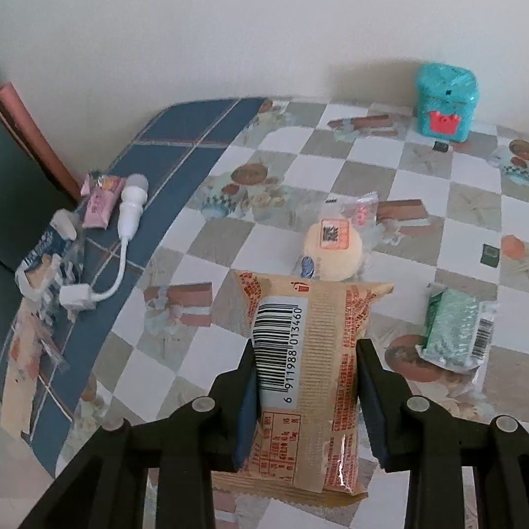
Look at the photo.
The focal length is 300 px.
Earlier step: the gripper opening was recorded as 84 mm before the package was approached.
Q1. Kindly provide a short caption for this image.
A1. A gripper holding a tan packaged item over a checked tablecloth.

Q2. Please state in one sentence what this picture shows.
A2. A black two-fingered gripper holds a brown and red packaged item with a barcode above a table covered with a checked cloth.

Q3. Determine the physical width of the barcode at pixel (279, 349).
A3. about 16 millimeters

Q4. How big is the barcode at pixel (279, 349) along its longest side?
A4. about 31 millimeters

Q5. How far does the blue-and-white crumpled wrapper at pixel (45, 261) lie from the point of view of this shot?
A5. about 347 millimeters

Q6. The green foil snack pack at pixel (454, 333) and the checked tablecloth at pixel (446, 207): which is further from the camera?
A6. the checked tablecloth

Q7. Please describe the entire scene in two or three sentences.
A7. A table with a grey-and-white checked covering and a dark blue border stands against a pale wall. In the foreground, a black gripper holds a tan package with red printing, while a round item in clear wrapping, a green packet and a turquoise package lie beyond it. On the left are a white cabled device, a small pink packet and some crumpled wrappers.

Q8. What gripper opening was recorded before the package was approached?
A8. 84 mm

